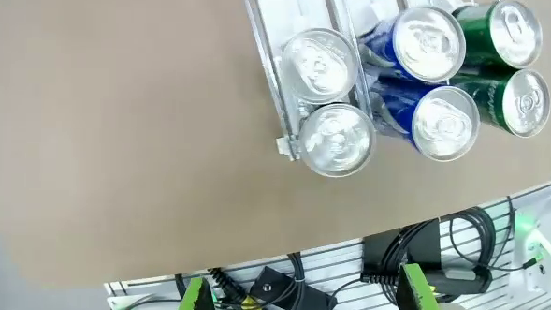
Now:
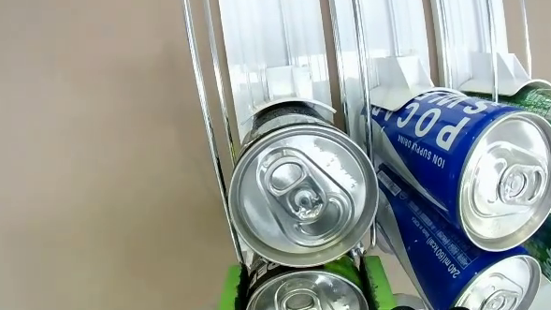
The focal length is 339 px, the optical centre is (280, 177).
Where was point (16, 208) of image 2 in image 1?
[102, 154]
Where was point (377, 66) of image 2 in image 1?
[357, 13]
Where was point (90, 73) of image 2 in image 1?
[164, 42]
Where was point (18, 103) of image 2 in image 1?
[105, 71]
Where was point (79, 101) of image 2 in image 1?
[158, 63]
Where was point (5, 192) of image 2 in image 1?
[92, 143]
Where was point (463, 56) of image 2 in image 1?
[423, 1]
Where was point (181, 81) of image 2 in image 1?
[232, 41]
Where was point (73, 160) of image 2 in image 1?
[154, 106]
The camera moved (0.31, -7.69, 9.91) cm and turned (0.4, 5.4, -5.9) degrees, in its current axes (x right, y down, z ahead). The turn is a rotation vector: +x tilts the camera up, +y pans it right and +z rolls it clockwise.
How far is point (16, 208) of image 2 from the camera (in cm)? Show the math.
In image 1: (102, 154)
Lens distortion: too large to triangulate
Depth ≈ 24.5 cm
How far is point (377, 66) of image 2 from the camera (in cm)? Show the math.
In image 1: (357, 13)
Lens distortion: too large to triangulate
Depth ≈ 21.5 cm
